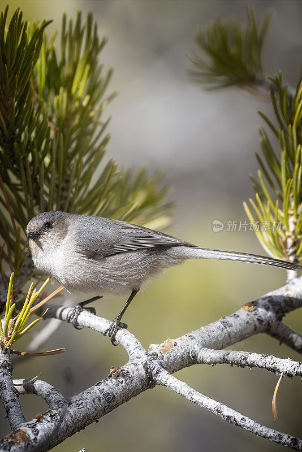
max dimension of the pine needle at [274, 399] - 0.7 in.
